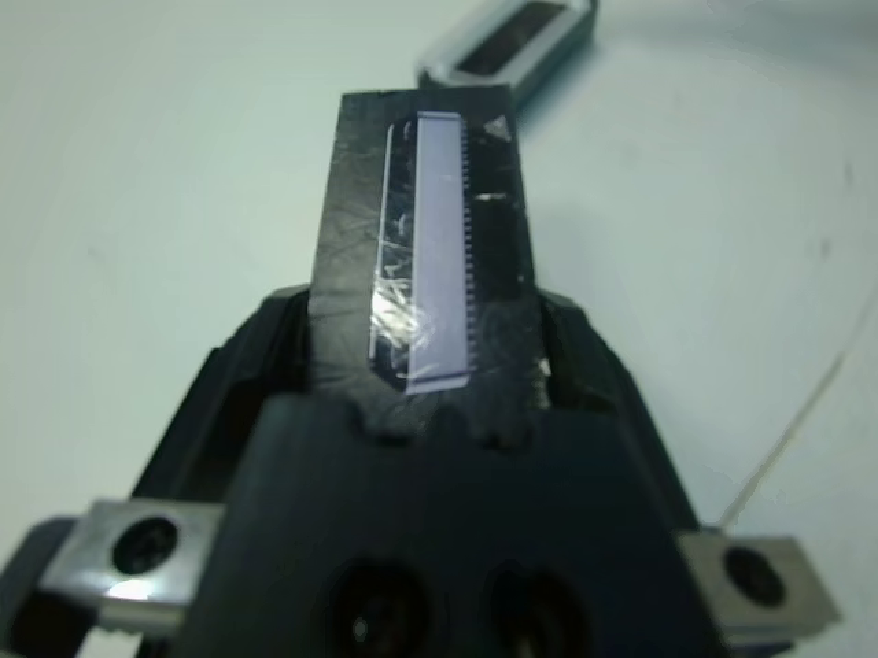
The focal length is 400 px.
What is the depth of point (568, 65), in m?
0.22
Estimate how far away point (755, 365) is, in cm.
13.0
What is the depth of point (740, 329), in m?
0.14
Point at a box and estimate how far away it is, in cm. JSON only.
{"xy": [515, 34], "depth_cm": 20.5}
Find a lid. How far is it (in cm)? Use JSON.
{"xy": [424, 261], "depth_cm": 9.7}
